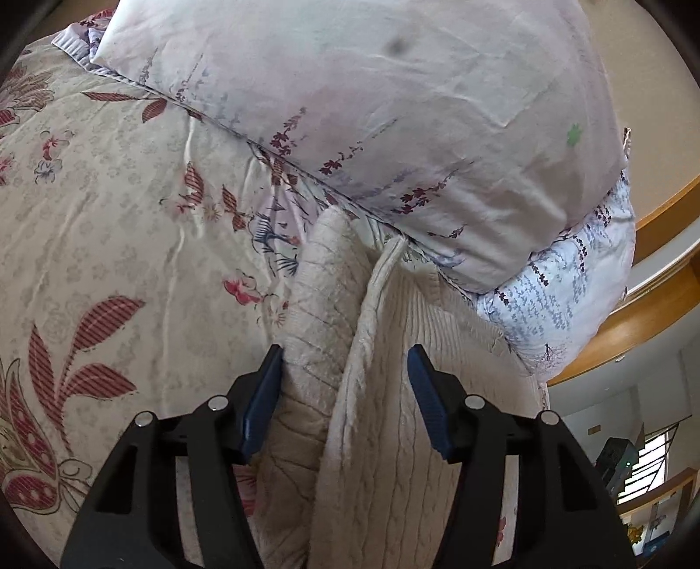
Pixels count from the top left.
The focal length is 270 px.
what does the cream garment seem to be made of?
it seems to be made of knitted yarn.
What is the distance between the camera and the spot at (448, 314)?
22.3 centimeters
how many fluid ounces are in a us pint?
16 fluid ounces
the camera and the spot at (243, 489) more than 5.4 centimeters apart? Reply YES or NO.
YES
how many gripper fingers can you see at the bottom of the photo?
there are two gripper fingers.
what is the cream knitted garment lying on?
it's lying on the bed, on top of a flowered sheet.
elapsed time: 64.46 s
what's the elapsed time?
64.46 s
